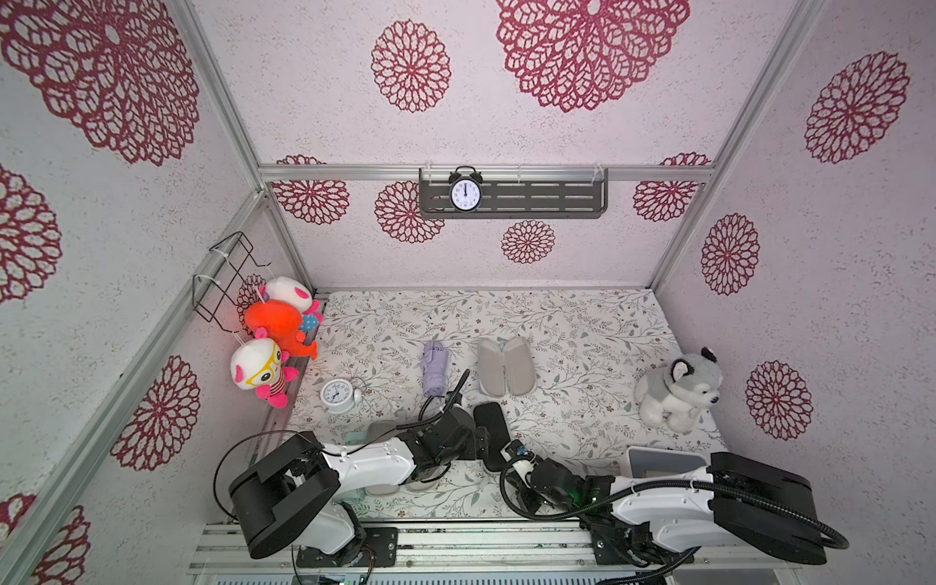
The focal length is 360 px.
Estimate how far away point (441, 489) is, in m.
0.831
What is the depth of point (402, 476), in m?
0.600
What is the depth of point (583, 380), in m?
1.024
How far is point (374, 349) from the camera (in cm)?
108.4
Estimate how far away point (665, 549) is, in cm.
62.8
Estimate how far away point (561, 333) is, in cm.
112.9
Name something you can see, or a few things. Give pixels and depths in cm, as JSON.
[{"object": "husky plush toy", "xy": [671, 397], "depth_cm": 86.0}, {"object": "white alarm clock", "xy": [338, 396], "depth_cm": 94.7}, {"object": "grey tray", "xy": [637, 459], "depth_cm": 82.0}]
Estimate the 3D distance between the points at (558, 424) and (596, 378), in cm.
19.1
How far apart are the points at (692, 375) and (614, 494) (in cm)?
35.3
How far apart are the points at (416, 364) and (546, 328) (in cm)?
42.1
